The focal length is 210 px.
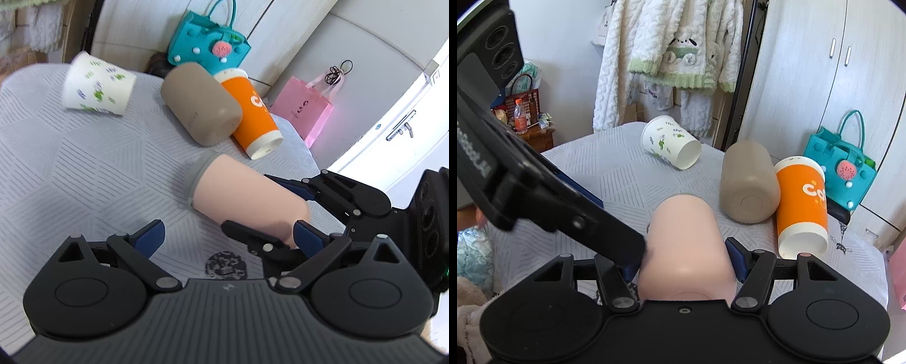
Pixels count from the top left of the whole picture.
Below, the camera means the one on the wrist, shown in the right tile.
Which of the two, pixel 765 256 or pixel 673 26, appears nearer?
pixel 765 256

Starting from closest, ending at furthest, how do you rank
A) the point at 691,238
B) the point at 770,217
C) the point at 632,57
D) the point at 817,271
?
the point at 817,271
the point at 691,238
the point at 770,217
the point at 632,57

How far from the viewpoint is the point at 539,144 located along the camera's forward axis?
2.673 ft

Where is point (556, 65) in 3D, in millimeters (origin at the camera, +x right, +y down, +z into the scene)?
(-762, -792, 911)

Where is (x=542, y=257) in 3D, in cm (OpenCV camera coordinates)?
(-13.9, 5.9, 16.7)

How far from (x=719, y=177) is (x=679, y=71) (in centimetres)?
52.4

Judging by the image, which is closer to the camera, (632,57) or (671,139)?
(671,139)

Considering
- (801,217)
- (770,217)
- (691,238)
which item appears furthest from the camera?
(770,217)

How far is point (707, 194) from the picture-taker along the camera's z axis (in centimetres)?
29.3

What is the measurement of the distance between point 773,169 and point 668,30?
0.600 m

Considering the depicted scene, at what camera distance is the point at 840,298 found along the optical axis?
0.154 ft

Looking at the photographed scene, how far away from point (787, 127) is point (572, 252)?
918 mm

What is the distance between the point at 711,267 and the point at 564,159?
0.313 m

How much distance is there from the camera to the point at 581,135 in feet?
4.355

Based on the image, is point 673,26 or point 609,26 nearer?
point 673,26

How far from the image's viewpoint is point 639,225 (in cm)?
22.9

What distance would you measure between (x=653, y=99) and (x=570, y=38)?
0.707 metres

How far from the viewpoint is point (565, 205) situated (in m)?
0.067

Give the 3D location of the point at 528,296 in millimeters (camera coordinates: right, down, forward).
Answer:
(-51, 33, 49)

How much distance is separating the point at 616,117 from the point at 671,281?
3.086 ft

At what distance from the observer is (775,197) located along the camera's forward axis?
0.221m

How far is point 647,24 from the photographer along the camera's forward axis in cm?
49.8

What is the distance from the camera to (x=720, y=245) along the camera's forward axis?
0.121 m
